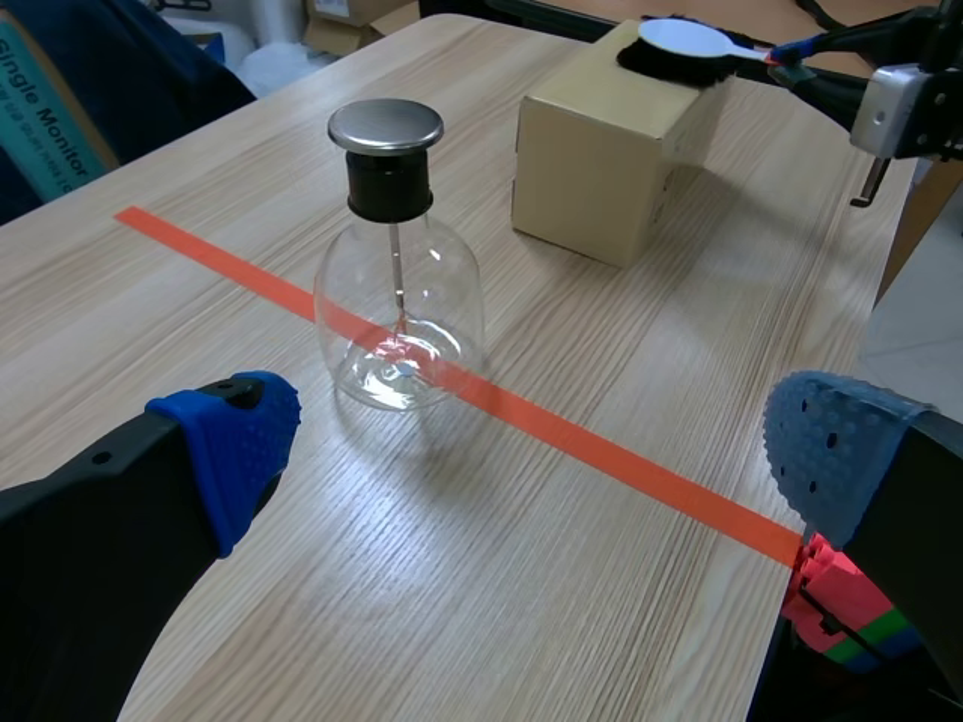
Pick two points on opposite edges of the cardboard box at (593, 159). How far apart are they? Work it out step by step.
Actual span ≈ 12.9 cm
Endpoints: (542, 238), (648, 77)
Apparent span = √((648 - 542)² + (238 - 77)²) = 193 px
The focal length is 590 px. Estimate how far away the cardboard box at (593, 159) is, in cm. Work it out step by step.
Distance from the camera = focal length × actual span / apparent span = 590 × 12.9 / 193 = 39.4 cm
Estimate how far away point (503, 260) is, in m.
0.436
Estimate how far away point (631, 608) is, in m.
0.272
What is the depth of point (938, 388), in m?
1.344
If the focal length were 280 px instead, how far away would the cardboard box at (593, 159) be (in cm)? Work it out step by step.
Distance from the camera = focal length × actual span / apparent span = 280 × 12.9 / 193 = 18.7 cm
